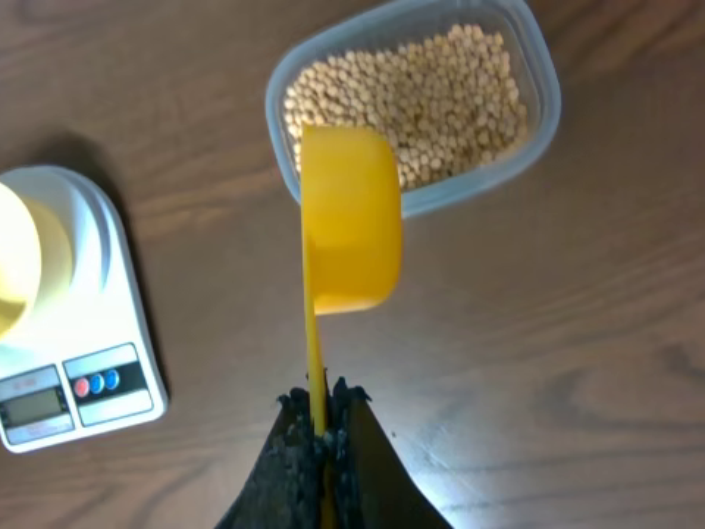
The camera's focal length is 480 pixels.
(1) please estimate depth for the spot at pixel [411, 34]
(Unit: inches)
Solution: roughly 11.5in
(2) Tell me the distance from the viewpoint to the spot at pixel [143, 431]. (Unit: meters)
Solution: roughly 0.365m
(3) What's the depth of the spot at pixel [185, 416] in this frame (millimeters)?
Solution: roughly 360mm
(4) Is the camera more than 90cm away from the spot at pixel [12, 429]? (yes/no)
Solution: no
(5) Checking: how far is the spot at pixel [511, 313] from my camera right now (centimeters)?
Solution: roughly 32.8cm
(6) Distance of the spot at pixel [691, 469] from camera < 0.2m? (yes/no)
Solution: no
